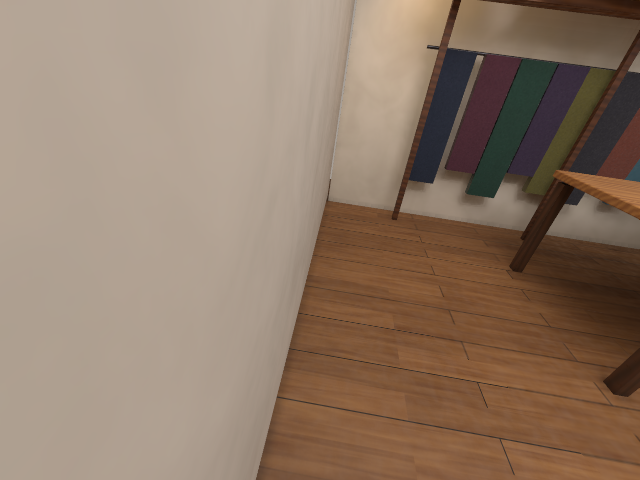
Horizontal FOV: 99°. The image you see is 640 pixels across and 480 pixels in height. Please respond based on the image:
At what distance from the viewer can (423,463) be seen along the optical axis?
3.299 ft

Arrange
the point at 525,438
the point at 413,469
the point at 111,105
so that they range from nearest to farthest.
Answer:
1. the point at 111,105
2. the point at 413,469
3. the point at 525,438

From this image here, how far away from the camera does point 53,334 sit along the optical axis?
126 mm

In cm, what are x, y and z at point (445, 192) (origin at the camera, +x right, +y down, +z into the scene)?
(128.5, -48.6, 281.5)

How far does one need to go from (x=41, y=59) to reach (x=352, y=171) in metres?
2.820

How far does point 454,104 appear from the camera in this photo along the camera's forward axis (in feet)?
7.506

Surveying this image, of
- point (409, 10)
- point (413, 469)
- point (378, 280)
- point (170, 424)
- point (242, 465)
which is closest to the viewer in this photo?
point (170, 424)

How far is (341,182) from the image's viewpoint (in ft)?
9.474

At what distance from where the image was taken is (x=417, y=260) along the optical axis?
218.4 cm

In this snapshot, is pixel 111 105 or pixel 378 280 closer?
pixel 111 105

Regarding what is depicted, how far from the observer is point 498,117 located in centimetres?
230.2

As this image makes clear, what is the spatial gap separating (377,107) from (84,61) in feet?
8.873

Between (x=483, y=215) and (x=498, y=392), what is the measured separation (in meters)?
2.074

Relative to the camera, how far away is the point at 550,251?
2595 mm

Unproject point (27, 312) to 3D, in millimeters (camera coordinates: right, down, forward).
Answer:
(-120, 30, 113)

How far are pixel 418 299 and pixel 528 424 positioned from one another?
0.772 meters

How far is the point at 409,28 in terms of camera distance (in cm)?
219.1

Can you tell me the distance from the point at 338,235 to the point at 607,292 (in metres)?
2.114

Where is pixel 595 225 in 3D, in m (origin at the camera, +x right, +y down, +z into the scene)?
(2.814, -0.148, 2.808)

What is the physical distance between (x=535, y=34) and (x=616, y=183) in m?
1.305

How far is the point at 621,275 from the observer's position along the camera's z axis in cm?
236.4

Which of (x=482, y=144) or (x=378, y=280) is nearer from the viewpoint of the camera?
(x=378, y=280)

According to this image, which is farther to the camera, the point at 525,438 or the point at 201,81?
the point at 525,438
